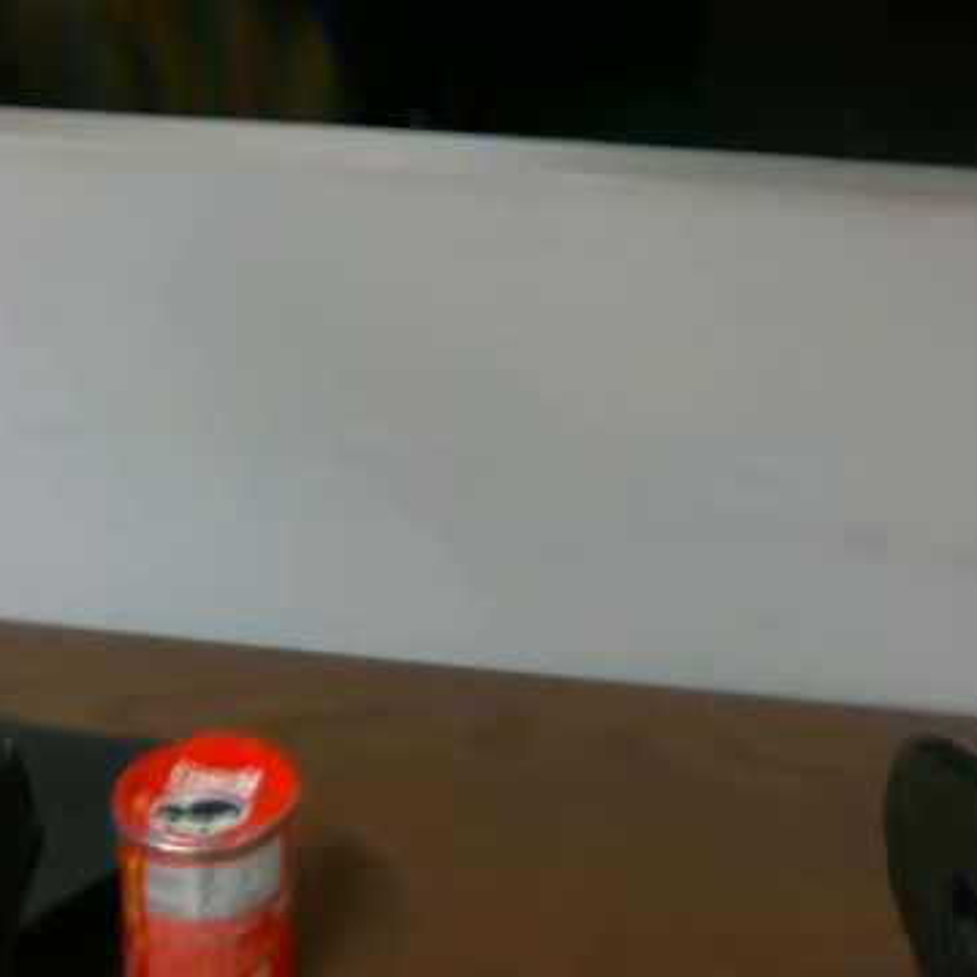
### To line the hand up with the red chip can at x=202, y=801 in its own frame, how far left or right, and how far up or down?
The alignment correction needed for the red chip can at x=202, y=801 in the tool frame is 3.8 in to the left and 7.2 in down.

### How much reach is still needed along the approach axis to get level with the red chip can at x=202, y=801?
Measured along the approach axis, the fingertips are short of the red chip can at x=202, y=801 by 7.3 in.

